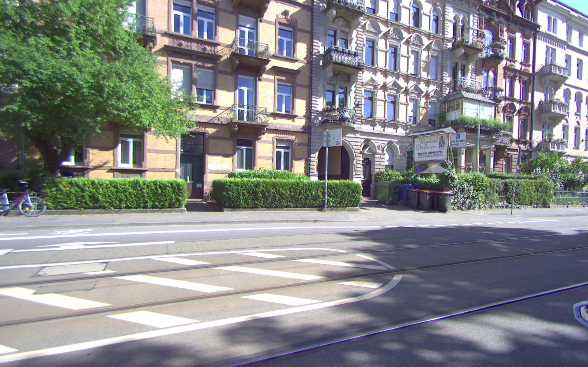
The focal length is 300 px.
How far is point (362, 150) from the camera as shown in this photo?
73.2 feet

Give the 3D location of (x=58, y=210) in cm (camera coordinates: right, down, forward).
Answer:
(-841, 85, 1063)

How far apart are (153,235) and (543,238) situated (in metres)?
10.6

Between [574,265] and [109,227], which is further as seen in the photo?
[109,227]

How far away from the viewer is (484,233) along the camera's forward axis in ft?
29.2

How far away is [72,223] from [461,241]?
430 inches

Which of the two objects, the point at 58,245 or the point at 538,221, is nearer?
the point at 58,245

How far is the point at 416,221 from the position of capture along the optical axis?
37.3ft

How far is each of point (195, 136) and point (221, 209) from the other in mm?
10105

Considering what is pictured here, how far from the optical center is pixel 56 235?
7575 millimetres

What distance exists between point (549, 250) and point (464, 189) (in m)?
11.8

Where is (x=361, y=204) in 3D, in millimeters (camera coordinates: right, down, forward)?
(3755, 1028, 17459)

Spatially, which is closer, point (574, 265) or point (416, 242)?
point (574, 265)

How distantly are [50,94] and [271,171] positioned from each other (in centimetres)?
1038

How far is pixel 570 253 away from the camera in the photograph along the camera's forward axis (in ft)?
21.6

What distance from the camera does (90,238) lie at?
726 centimetres

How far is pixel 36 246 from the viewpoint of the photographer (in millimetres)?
6259

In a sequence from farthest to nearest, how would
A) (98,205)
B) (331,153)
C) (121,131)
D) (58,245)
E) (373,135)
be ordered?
(331,153)
(373,135)
(121,131)
(98,205)
(58,245)

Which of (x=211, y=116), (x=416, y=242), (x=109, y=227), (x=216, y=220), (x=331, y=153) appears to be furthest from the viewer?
(x=331, y=153)

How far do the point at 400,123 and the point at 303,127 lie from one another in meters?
8.56

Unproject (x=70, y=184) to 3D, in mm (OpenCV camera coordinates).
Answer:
(-8045, -26, 10729)

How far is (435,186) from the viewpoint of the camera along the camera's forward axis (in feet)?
59.1

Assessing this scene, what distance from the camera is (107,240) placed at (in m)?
6.95
